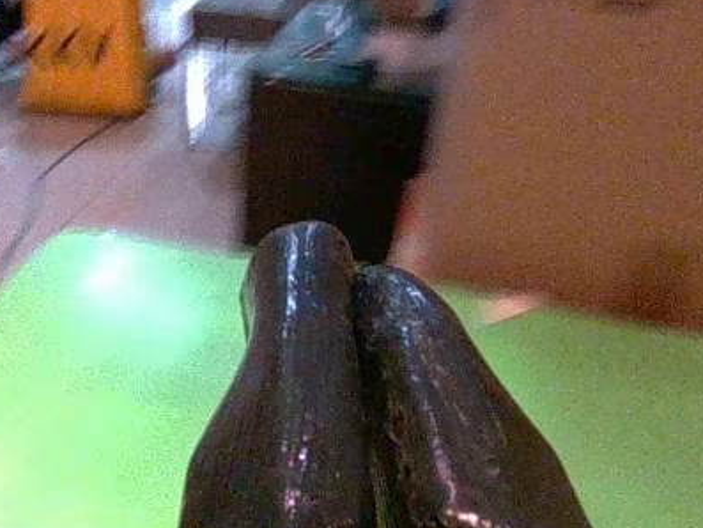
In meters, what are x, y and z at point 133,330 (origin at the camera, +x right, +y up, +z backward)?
(-0.136, -0.041, -0.439)

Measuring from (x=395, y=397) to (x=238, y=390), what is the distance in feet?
0.049

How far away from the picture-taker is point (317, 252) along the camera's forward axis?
0.306 ft

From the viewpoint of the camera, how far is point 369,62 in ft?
3.085

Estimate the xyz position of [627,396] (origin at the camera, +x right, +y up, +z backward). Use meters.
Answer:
(0.167, -0.080, -0.458)

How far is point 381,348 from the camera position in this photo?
73mm

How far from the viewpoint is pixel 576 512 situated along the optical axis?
6.4 cm

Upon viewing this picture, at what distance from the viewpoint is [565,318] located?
20.40 inches

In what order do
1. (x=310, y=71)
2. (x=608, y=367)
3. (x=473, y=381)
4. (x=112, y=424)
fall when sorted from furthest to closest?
(x=310, y=71) > (x=608, y=367) > (x=112, y=424) > (x=473, y=381)

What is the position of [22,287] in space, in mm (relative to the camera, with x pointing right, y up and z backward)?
(-219, -16, -461)

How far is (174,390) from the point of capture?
40.0 centimetres

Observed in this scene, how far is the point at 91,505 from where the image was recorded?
32.6cm

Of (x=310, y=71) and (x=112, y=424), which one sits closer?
(x=112, y=424)

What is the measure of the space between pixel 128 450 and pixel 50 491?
4.2 cm

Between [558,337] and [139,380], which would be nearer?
[139,380]

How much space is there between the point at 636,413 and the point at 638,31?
0.779 ft

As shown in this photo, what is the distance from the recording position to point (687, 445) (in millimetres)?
428

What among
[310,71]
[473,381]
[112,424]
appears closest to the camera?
[473,381]

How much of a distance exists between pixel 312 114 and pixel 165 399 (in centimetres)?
56.3

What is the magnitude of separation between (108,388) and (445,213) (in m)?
0.279

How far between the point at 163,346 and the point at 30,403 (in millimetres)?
84

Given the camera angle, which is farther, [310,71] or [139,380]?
[310,71]

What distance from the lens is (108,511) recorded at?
0.325 meters
